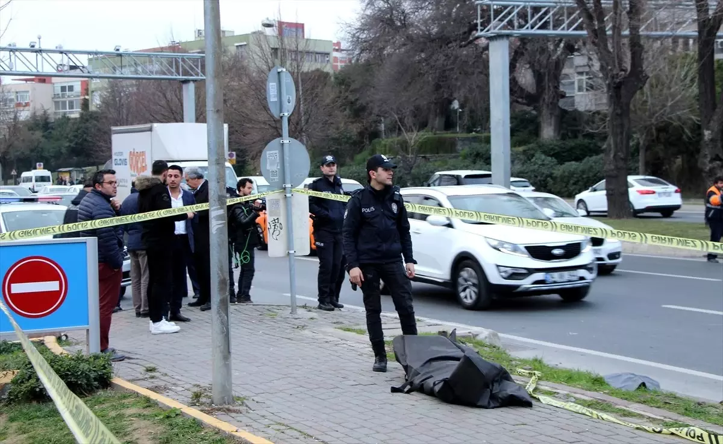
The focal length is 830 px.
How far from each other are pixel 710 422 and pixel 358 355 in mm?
3206

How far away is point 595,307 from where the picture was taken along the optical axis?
39.2ft

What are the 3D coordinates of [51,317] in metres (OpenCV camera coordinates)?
(-2.67, 0.82, 7.14)

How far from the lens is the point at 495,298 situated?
12.9 meters

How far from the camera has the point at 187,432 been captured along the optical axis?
5.37m

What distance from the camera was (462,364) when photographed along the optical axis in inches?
233

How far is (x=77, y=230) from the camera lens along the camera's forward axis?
8141 millimetres

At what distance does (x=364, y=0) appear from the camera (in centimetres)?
4897

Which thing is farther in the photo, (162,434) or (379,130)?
(379,130)

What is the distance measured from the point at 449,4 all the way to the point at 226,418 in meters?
42.2

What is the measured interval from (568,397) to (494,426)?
109cm

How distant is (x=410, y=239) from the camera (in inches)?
287

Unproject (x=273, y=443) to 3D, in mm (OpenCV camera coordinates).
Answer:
(-539, 1358, 5098)

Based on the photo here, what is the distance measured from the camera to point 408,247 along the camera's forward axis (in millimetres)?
7227

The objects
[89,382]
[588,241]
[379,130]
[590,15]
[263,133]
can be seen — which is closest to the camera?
[89,382]

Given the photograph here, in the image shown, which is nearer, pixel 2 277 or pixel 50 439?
pixel 50 439

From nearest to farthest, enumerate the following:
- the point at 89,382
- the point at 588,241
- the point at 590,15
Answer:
the point at 89,382
the point at 588,241
the point at 590,15

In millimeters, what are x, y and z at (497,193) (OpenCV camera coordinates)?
(2203, -452, 13383)

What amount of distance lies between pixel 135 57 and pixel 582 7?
72.9 ft

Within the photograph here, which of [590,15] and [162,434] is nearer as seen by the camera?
[162,434]

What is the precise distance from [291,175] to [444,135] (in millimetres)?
47253

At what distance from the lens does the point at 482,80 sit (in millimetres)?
46531

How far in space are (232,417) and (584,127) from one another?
151ft
